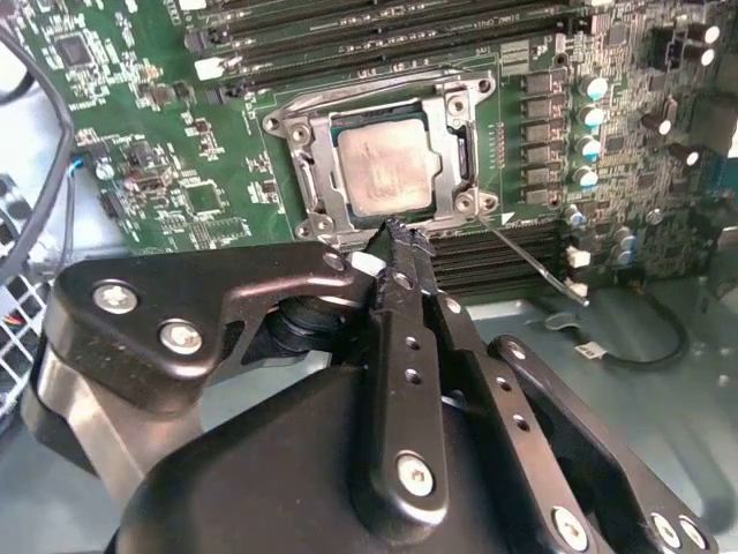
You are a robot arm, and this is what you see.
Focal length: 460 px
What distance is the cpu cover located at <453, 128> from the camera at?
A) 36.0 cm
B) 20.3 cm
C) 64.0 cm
B
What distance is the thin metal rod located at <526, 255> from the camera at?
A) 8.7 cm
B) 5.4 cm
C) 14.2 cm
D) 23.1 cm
D
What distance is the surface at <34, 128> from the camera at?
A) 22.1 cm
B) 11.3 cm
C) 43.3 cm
A
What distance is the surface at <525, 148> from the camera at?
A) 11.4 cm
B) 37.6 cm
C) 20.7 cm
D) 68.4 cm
C
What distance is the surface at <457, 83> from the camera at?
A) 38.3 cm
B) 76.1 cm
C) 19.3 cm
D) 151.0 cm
C
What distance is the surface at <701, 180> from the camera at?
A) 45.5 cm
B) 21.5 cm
B
